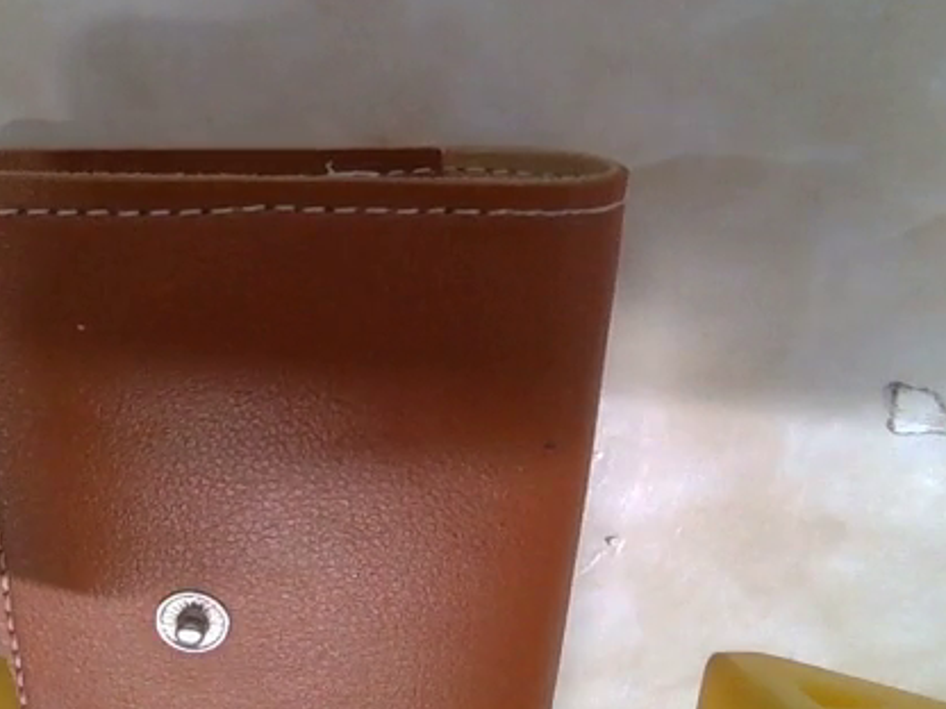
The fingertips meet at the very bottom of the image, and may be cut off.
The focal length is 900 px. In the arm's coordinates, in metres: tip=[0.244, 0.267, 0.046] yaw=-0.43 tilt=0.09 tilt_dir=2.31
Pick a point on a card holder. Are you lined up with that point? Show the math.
Card holder: at (285, 510)
Going straight down, the gripper lands at: (367, 607)
Gap right in the picture ~ -0.009 m
Gap up in the picture ~ 0.015 m
Picture right, in the arm's axes = (cos(yaw), sin(yaw)) = (cos(-0.43), sin(-0.43)) = (0.909, -0.417)
Picture up, in the arm's axes = (-sin(yaw), cos(yaw)) = (0.417, 0.909)
Move = gap right * picture right + gap up * picture up = -0.009 * (0.909, -0.417) + 0.015 * (0.417, 0.909) = (-0.002, 0.017) m
Target = tip + move = (0.244, 0.267) + (-0.002, 0.017) = (0.242, 0.284) m
Length of the move = sqrt((-0.002)**2 + 0.017**2) = 0.017 m
Lined up (within 0.02 m)? 0.017 < 0.02, so yes
